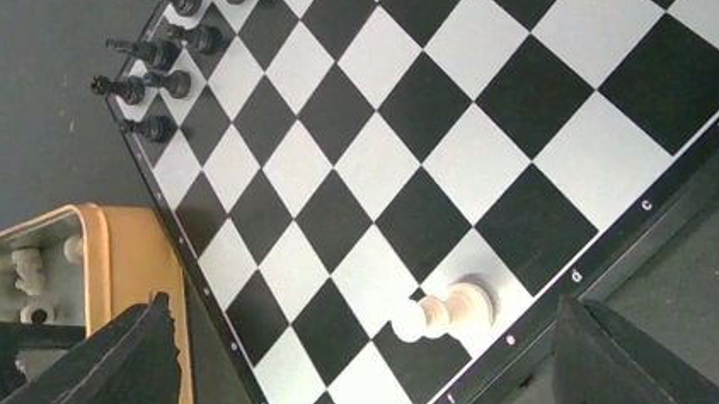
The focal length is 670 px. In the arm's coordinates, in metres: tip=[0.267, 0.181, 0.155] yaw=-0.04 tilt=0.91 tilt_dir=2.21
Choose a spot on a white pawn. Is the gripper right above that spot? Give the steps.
White pawn: at (464, 314)
Going straight down, the gripper lands at: (664, 288)
Offset right in the image ≈ -0.057 m
Offset up in the image ≈ -0.009 m
Image right, in the arm's axes = (cos(yaw), sin(yaw)) = (cos(-0.04), sin(-0.04)) = (0.999, -0.040)
Image up, in the arm's axes = (-sin(yaw), cos(yaw)) = (0.040, 0.999)
Move = offset right · image right + offset up · image up = -0.057 · (0.999, -0.040) + (-0.009) · (0.040, 0.999) = (-0.057, -0.007) m
Goal = tip + move = (0.267, 0.181) + (-0.057, -0.007) = (0.210, 0.174) m
Distance to move = √((-0.057)² + (-0.007)²) = 0.057 m
Lined up (within 0.02 m)? 0.057 ≥ 0.02, so no
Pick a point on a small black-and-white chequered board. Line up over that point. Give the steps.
Small black-and-white chequered board: at (517, 17)
Going straight down, the gripper lands at: (664, 288)
Offset right in the image ≈ -0.036 m
Offset up in the image ≈ 0.092 m
Image right, in the arm's axes = (cos(yaw), sin(yaw)) = (cos(-0.04), sin(-0.04)) = (0.999, -0.040)
Image up, in the arm's axes = (-sin(yaw), cos(yaw)) = (0.040, 0.999)
Move = offset right · image right + offset up · image up = -0.036 · (0.999, -0.040) + 0.092 · (0.040, 0.999) = (-0.032, 0.093) m
Goal = tip + move = (0.267, 0.181) + (-0.032, 0.093) = (0.235, 0.274) m
Distance to move = √((-0.032)² + 0.093²) = 0.098 m
Lined up before the move (within 0.02 m)? 0.098 ≥ 0.02, so no
